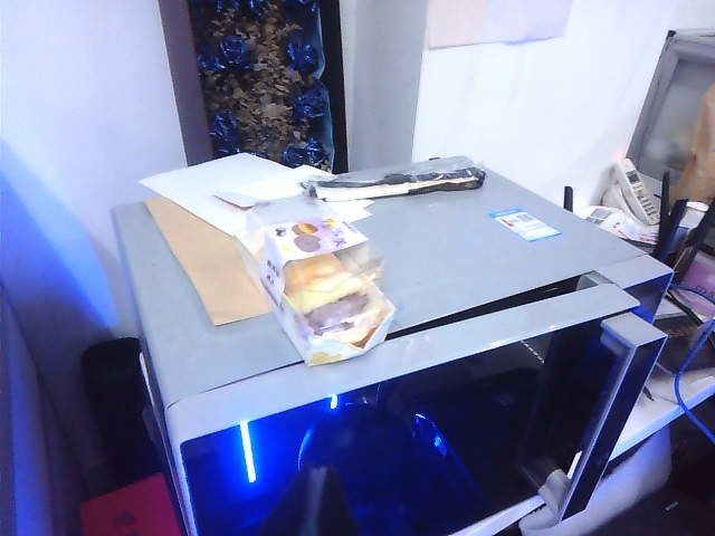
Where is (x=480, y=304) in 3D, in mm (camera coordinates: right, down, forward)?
(91, 28, 405)

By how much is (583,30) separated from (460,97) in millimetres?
270

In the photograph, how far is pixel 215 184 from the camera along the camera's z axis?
55.1cm

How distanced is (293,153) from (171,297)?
1.322 feet

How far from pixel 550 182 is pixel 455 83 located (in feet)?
1.189

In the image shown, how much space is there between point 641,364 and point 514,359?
0.096 meters

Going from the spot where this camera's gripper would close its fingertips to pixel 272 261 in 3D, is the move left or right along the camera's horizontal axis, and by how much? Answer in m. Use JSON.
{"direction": "left", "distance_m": 0.055}

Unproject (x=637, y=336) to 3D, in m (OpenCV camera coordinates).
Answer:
(0.208, 0.052, 0.392)

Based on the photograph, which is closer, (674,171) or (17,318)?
(17,318)

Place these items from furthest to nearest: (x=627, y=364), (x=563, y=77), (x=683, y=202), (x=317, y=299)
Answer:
(x=563, y=77) > (x=683, y=202) > (x=627, y=364) > (x=317, y=299)

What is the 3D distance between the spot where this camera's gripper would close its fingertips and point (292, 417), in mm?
226

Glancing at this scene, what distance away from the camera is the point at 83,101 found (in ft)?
2.319

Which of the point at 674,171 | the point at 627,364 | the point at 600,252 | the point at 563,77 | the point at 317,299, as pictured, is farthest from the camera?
the point at 674,171

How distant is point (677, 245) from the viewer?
0.873 meters

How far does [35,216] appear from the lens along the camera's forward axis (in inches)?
29.41

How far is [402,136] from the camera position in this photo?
0.821 meters

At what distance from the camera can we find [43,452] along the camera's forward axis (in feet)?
2.272

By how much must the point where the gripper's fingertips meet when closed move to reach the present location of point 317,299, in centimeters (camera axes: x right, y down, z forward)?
(-2.2, -1.9, 22.4)

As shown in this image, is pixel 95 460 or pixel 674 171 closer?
pixel 95 460

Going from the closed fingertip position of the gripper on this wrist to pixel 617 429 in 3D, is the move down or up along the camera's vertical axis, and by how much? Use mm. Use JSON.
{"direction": "down", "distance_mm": 102}

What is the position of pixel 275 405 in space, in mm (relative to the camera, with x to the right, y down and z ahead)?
(-55, 82, 305)

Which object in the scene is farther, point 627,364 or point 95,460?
point 95,460

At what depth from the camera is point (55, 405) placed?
2.998ft

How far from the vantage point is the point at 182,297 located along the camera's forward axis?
0.385 metres

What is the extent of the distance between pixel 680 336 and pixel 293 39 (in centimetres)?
70.1

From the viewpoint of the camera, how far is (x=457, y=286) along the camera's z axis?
423 mm

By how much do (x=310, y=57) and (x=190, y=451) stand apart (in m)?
0.605
